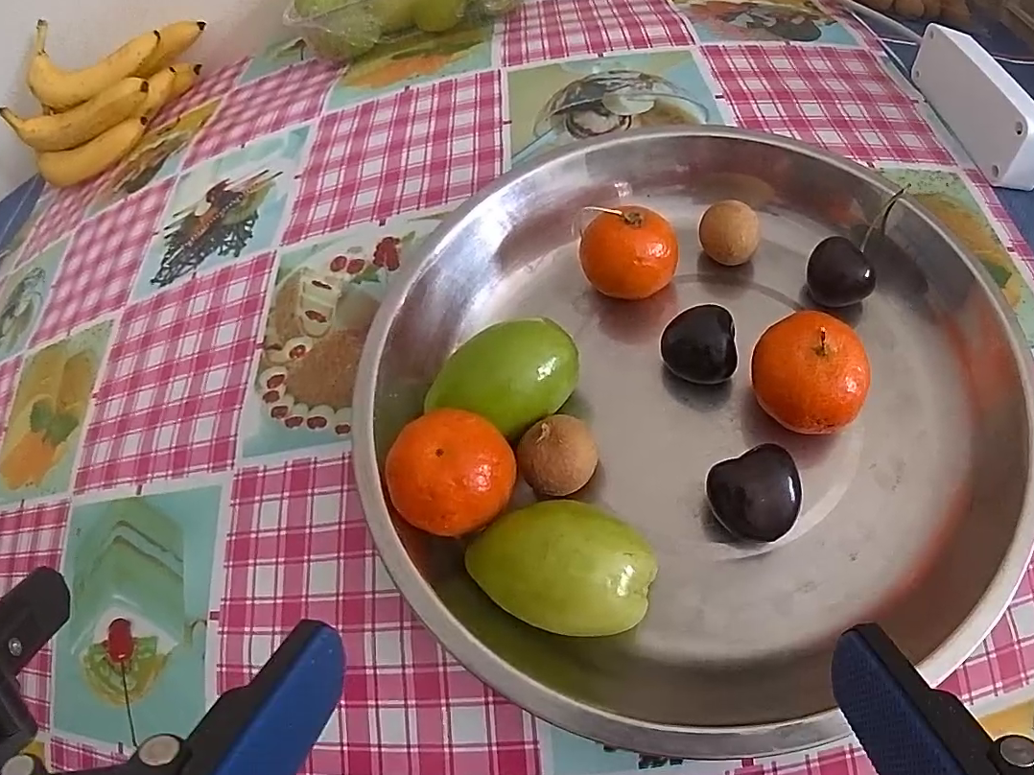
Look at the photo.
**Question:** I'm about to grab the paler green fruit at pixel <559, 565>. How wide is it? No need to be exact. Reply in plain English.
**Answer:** About 50 mm, judging by the image.

